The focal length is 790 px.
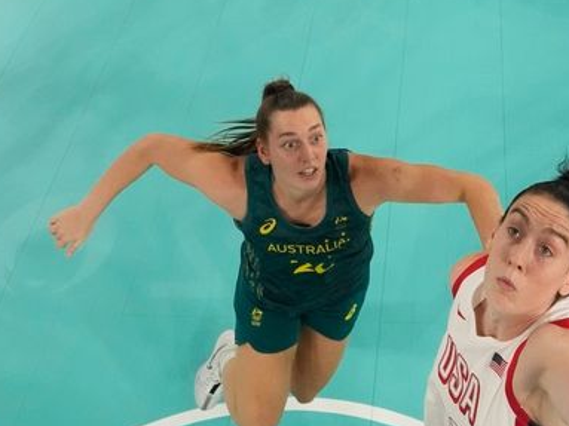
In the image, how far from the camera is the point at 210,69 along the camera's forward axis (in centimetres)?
479

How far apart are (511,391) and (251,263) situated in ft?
4.29

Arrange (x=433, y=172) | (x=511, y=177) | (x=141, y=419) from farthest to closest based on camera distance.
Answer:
1. (x=511, y=177)
2. (x=141, y=419)
3. (x=433, y=172)

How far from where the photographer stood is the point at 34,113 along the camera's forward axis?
15.4 ft

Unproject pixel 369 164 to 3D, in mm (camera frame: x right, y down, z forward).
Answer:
(296, -170, 2744)

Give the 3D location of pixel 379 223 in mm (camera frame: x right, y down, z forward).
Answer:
(472, 52, 3900)

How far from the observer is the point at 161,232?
13.2ft

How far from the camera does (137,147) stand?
9.85 ft

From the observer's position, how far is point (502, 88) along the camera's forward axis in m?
4.43

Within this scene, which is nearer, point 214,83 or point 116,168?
point 116,168

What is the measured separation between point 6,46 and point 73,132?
39.1 inches

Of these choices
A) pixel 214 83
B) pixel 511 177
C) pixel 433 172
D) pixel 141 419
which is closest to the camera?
pixel 433 172

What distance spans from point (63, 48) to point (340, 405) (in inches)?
119

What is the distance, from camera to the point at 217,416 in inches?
130

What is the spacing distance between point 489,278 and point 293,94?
1029 mm

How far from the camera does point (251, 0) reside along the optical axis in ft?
17.1

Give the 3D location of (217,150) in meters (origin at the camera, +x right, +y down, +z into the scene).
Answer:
(-0.24, -0.23, 2.95)

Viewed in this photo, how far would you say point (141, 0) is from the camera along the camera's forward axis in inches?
210

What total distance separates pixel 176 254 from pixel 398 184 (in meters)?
1.53

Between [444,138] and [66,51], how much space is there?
2.43 meters

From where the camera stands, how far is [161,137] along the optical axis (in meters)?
3.01

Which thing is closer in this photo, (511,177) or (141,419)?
(141,419)

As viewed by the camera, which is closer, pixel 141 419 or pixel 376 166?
pixel 376 166
